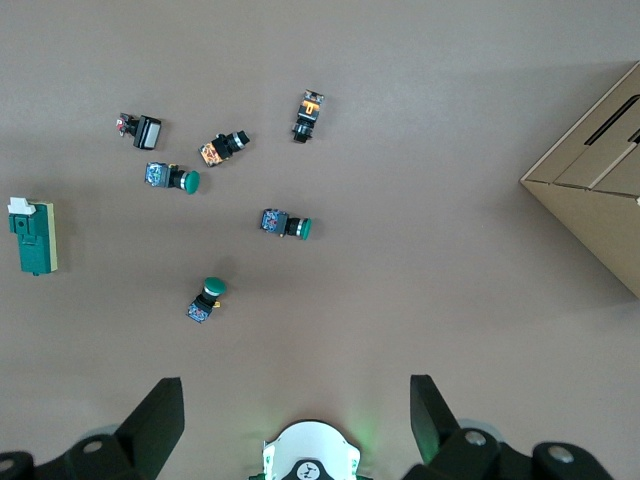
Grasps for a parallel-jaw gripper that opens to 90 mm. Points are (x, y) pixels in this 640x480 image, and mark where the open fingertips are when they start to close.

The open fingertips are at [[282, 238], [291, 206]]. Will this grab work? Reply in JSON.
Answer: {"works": true}

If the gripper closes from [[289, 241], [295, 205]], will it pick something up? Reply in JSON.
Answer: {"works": true}

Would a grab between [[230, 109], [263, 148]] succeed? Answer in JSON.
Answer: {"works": false, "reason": "slips"}

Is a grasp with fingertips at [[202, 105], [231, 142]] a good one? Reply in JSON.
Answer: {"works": false, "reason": "finger_hits_object"}

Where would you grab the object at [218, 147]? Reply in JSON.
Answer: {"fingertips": [[216, 130], [236, 160]]}

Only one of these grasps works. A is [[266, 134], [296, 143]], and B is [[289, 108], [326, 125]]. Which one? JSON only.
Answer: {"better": "B", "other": "slips"}

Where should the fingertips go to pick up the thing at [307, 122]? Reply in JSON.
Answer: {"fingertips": [[292, 113], [323, 123]]}

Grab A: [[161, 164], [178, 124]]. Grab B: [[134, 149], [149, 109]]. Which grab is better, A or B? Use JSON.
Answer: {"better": "B", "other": "misses"}

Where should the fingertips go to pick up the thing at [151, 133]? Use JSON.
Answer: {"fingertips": [[139, 110], [139, 154]]}

